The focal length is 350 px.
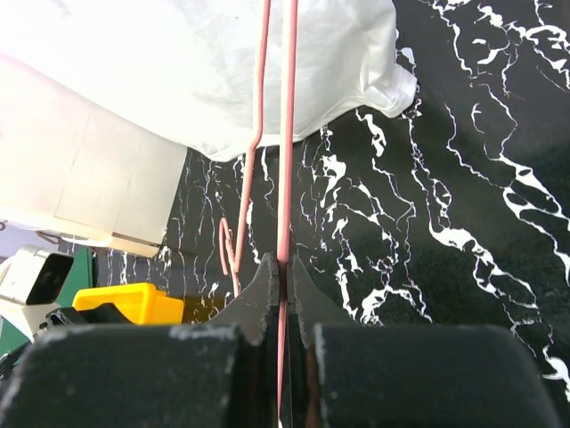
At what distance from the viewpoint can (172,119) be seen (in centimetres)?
33.9

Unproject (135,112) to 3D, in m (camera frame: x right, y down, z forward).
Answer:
(-0.144, -0.099, 0.327)

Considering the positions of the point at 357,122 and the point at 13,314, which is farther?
the point at 357,122

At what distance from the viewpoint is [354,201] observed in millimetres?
329

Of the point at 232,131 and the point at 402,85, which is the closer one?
the point at 402,85

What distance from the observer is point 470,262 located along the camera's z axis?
246 millimetres

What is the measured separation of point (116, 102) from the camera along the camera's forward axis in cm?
31.1

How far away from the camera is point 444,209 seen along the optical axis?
0.269 metres

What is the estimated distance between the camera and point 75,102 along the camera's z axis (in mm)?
463

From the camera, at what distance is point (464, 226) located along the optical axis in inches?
10.07

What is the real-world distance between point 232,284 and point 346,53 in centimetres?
27.7

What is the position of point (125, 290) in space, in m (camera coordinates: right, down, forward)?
(-0.212, 0.094, 0.451)

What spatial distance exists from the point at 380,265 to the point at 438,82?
0.551 feet

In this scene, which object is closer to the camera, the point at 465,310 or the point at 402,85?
the point at 465,310

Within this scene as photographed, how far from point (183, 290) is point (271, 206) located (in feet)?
0.588

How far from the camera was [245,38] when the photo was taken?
0.221 metres

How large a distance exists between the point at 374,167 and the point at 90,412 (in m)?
0.317
